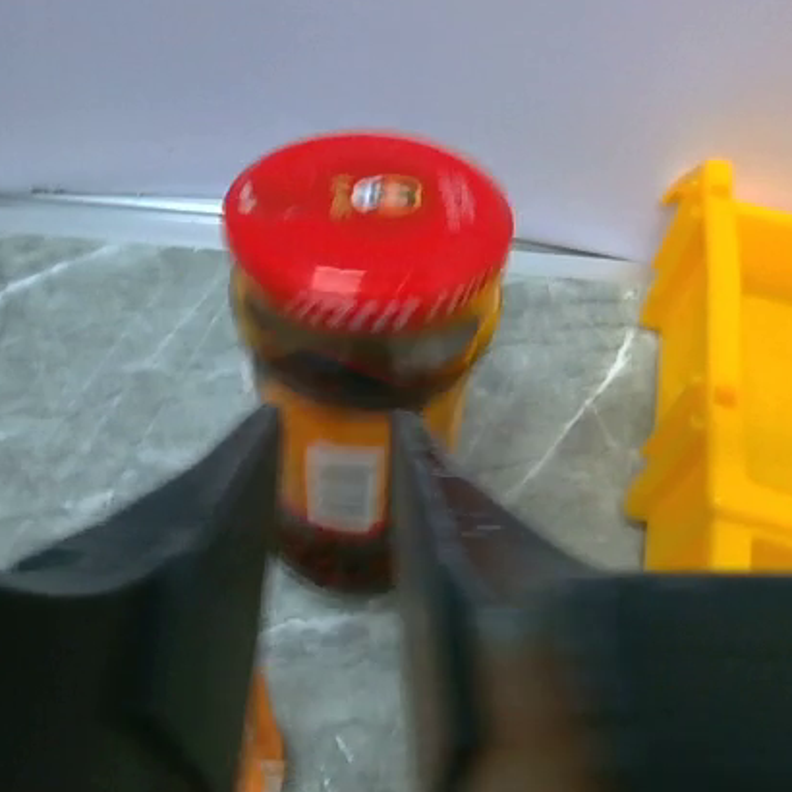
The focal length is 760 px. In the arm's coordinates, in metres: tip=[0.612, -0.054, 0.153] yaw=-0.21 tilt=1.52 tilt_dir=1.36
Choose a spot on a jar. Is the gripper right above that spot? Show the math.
Jar: pixel (366, 238)
Where the gripper would land: (327, 618)
Gap right in the picture ~ 0.005 m
Gap up in the picture ~ 0.036 m
Picture right, in the arm's axes = (cos(yaw), sin(yaw)) = (cos(-0.21), sin(-0.21)) = (0.978, -0.208)
Picture up, in the arm's axes = (-sin(yaw), cos(yaw)) = (0.208, 0.978)
Move = gap right * picture right + gap up * picture up = 0.005 * (0.978, -0.208) + 0.036 * (0.208, 0.978) = (0.012, 0.034) m
Goal = tip + move = (0.612, -0.054) + (0.012, 0.034) = (0.624, -0.020) m
Distance to move = sqrt(0.012**2 + 0.034**2) = 0.036 m
Lined up (within 0.02 m)? 0.036 >= 0.02, so no
